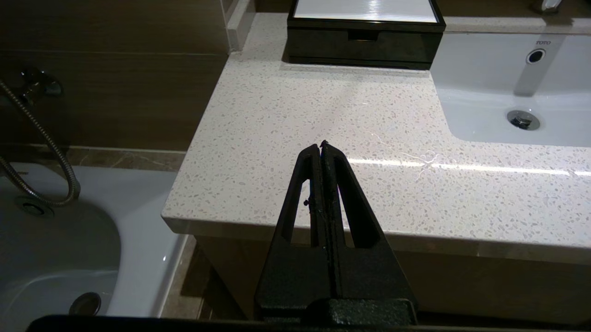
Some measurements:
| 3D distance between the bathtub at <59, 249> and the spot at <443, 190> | 98.0 cm |
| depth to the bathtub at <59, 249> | 82.3 cm |
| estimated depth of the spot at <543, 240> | 27.5 cm |
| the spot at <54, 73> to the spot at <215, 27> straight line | 34.7 cm |
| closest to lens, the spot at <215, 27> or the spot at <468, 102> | the spot at <215, 27> |
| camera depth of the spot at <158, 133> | 65.8 cm |
